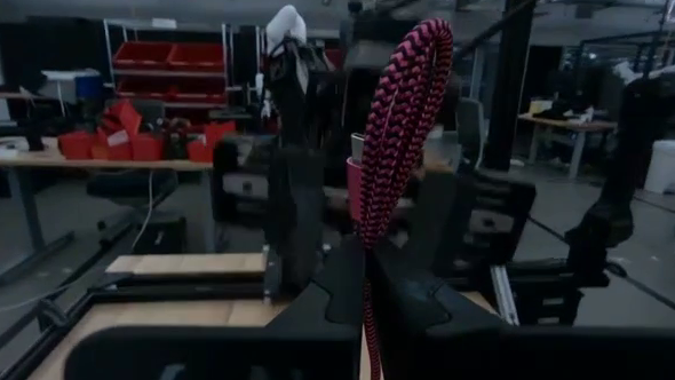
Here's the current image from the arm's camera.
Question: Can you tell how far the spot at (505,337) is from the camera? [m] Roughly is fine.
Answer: About 0.04 meters

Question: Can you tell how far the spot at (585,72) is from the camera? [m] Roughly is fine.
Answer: About 5.04 meters

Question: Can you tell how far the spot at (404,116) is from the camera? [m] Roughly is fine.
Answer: About 0.09 meters

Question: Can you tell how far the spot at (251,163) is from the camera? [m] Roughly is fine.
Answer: About 0.21 meters

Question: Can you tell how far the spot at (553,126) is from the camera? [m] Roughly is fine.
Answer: About 4.84 meters

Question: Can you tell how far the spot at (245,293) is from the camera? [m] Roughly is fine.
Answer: About 0.69 meters

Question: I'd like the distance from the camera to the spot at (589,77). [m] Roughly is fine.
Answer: About 5.04 meters

